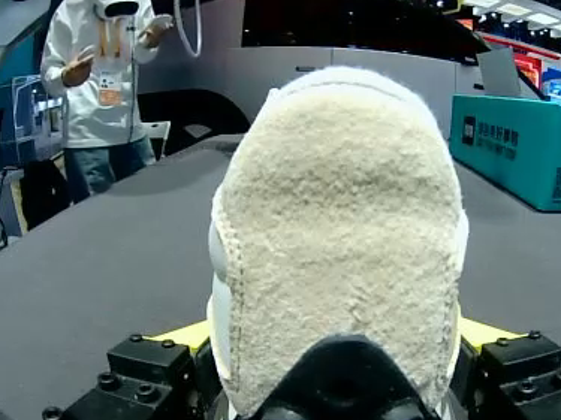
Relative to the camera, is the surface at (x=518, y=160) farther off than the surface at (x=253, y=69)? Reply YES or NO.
NO
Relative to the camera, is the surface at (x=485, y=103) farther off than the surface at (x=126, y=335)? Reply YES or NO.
YES
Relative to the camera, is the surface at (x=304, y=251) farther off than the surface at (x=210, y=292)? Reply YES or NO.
NO
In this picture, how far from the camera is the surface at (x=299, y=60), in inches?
Approx. 91.5 inches
